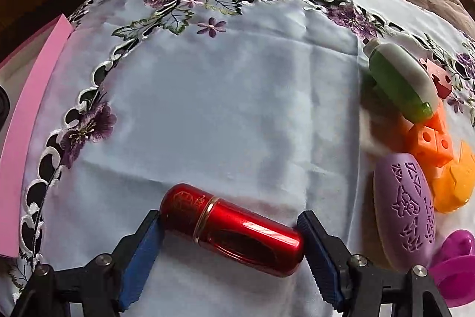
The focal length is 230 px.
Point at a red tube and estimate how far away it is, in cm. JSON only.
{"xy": [235, 233], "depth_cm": 9.5}
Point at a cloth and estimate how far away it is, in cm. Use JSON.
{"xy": [216, 73], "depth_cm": 16.3}
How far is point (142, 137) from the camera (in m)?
0.14
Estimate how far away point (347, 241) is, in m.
0.11
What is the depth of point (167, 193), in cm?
10.8
